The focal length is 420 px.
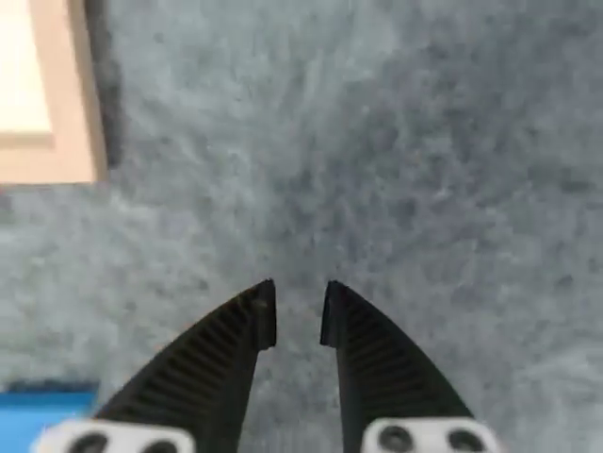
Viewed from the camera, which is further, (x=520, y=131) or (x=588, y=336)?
(x=588, y=336)

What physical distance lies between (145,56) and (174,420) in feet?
0.286

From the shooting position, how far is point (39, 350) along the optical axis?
13.7cm

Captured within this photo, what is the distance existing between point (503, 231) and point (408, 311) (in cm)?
3.7

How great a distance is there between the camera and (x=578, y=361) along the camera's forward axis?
140 millimetres

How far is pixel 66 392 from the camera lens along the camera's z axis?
0.142 metres

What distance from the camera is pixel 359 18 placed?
106 millimetres

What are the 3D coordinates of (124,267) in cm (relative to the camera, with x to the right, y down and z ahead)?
(-5.6, 1.2, 12.8)

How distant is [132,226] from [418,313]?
91 millimetres

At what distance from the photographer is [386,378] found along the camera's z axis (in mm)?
89

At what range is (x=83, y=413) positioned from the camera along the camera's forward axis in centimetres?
13.5

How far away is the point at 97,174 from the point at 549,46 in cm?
12.1

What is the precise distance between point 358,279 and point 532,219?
0.054 m

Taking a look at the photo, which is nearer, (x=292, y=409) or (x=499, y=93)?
(x=499, y=93)

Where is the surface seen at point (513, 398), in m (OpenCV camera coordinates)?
(0.069, 0.059, 0.146)

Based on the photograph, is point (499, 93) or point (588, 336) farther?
point (588, 336)

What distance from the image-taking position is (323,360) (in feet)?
0.451

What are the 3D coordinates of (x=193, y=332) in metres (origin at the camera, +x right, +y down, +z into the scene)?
(-0.028, 0.025, 0.101)

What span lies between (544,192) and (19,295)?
159 mm

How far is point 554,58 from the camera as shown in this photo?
11.0cm

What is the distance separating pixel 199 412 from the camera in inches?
3.15
